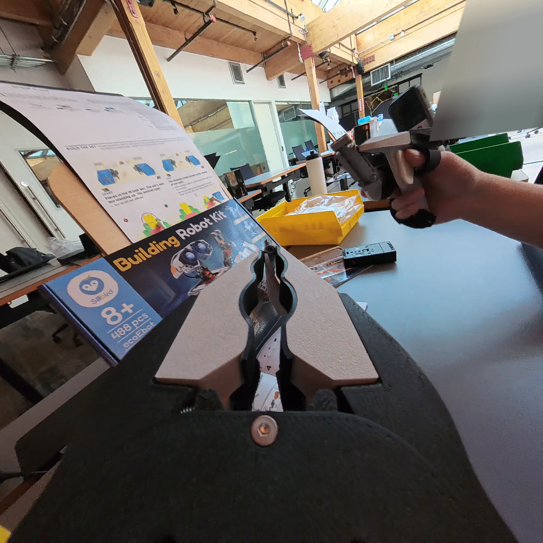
Input: How much deeper does pixel column 195, row 19 sit in the image than pixel column 49, row 449? Measure in cm. A rough figure will do.
Output: 360 cm
Input: Pixel column 138, row 119 closer than pixel column 1, row 228? (Y/N)
Output: Y
Input: Which one's further back, pixel column 343, row 261 or pixel column 512, row 161?
Output: Pixel column 512, row 161
